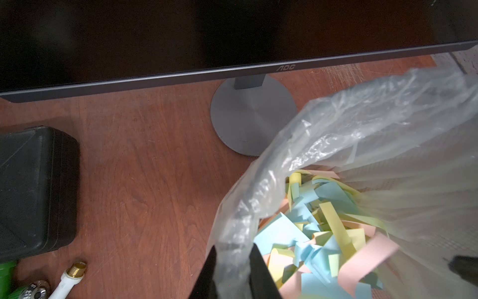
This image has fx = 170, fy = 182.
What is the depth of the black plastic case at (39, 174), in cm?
23.6
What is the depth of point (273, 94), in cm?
36.9
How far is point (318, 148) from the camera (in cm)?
11.2
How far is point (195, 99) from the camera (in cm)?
37.3
